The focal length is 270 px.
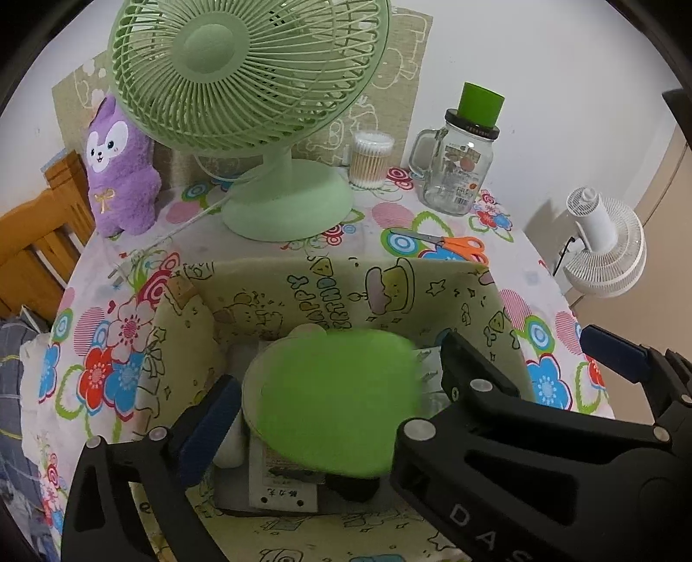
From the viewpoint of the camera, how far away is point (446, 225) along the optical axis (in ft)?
1.091

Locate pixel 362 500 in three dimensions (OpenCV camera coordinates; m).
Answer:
(0.009, 0.131, 0.141)

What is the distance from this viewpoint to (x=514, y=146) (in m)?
0.404

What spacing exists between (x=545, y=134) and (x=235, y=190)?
0.620 metres

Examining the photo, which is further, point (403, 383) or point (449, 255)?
point (449, 255)

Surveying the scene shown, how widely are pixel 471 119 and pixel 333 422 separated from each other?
1.097ft

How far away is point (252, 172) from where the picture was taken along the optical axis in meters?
0.318

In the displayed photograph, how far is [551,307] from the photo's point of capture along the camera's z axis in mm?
273

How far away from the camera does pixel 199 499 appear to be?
10.3 cm

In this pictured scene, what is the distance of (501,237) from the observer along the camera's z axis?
336 mm

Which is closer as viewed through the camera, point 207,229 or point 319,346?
point 319,346

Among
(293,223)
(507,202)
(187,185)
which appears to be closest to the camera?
(293,223)

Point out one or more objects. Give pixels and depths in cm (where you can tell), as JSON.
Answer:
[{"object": "purple plush", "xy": [121, 173]}, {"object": "cotton swab jar", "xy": [372, 160], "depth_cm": 32.5}, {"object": "yellow patterned fabric box", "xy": [346, 290], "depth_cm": 15.9}, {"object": "white labelled pack", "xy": [286, 489], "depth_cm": 13.1}, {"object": "glass mug jar", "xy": [459, 173]}, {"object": "green desk fan", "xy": [260, 87], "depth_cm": 12.0}]

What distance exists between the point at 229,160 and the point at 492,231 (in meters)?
0.413

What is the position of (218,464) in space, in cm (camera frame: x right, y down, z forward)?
(-8.5, 10.5, 13.3)

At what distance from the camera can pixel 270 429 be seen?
97mm

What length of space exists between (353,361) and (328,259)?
59 mm

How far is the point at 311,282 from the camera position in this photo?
0.491 ft
